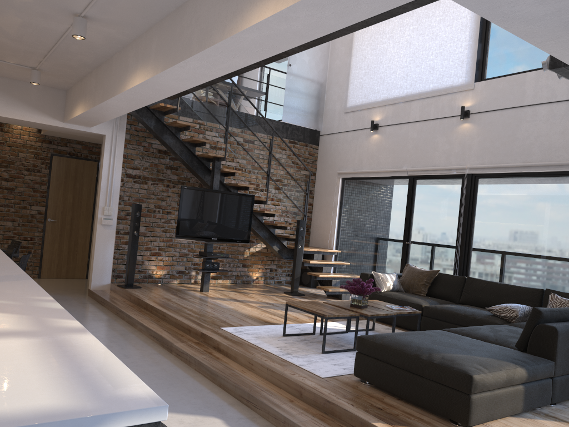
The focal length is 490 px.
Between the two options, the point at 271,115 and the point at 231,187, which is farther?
the point at 271,115

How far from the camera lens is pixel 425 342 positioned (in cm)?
355

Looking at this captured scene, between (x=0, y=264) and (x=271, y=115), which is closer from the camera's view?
(x=0, y=264)

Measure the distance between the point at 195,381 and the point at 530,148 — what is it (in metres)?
4.80

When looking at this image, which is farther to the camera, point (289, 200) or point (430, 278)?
point (289, 200)

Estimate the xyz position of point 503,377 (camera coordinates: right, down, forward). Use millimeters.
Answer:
(1381, 989, 3112)

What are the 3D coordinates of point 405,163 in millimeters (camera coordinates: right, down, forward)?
(1884, -898, 7646)

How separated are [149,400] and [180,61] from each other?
2.92 metres

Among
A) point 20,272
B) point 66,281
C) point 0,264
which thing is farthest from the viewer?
point 66,281

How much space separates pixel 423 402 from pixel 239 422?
1207 millimetres

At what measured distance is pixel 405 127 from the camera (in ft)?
25.3

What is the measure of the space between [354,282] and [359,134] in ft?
13.6

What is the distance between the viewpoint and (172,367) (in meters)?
4.26

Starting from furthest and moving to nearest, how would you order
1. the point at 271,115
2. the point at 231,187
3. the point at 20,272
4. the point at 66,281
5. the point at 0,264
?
the point at 271,115 → the point at 66,281 → the point at 231,187 → the point at 0,264 → the point at 20,272

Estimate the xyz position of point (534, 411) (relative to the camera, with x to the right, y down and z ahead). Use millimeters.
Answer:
(1739, 1324, 3424)

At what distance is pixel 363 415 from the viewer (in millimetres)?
3056

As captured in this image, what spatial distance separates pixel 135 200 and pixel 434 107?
4683 millimetres

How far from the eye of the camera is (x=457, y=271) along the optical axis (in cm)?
672

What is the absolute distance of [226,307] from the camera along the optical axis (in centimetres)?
623

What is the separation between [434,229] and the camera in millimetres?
7210

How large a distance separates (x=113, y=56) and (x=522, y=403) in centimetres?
474

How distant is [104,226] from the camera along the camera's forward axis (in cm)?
720

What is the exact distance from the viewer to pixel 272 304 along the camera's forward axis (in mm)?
6764
